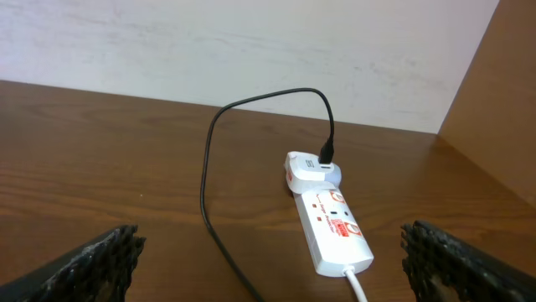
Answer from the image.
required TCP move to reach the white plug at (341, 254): Right 74 millimetres, then down 135 millimetres, then forward 130 millimetres
